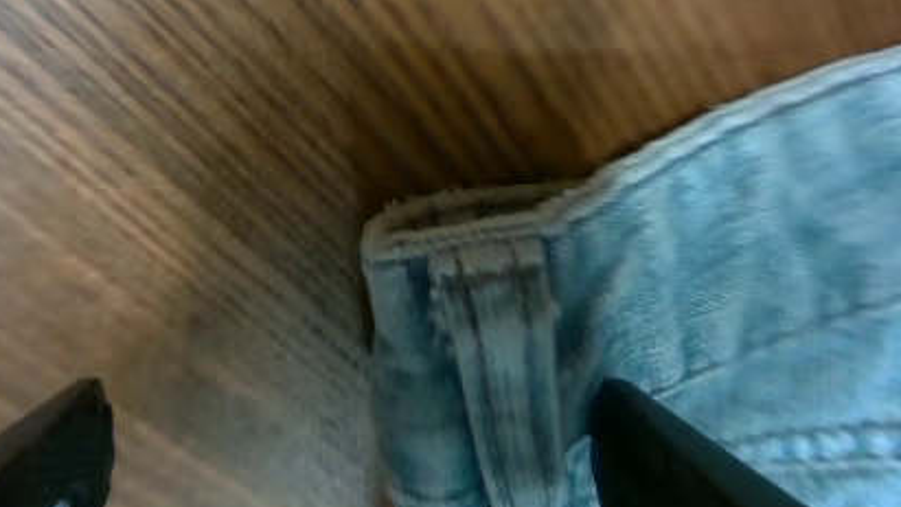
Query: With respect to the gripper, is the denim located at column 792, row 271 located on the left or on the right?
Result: Right.
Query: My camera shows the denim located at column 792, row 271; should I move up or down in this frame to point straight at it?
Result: The answer is up.
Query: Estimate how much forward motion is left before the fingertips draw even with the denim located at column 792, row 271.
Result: Close to 19 millimetres.
